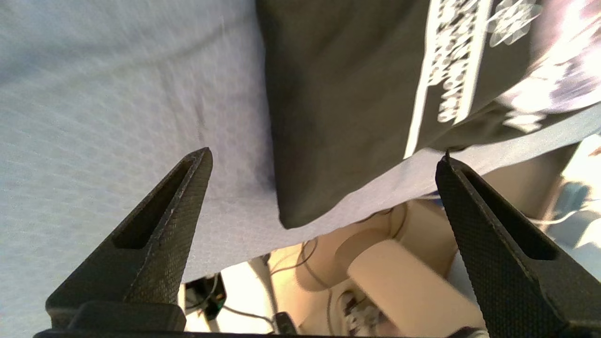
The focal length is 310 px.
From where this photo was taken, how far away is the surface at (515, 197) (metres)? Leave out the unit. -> 1.029
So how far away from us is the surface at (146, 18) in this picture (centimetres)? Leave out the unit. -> 13.4
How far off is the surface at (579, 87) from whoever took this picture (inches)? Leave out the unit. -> 7.8
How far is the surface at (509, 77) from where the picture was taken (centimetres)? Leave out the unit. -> 16.5
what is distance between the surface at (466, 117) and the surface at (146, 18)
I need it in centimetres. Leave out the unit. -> 17.8
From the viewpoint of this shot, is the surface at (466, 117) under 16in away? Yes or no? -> Yes
